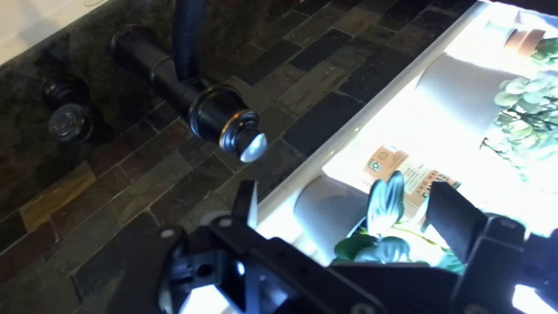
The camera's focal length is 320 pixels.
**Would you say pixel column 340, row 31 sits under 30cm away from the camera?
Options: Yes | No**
No

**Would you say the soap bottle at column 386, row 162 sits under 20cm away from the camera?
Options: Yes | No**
No

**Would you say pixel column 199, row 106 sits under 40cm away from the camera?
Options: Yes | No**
Yes

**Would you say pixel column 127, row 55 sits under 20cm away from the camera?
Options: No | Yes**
No

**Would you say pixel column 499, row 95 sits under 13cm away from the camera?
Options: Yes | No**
No

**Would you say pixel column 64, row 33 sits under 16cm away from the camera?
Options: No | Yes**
No

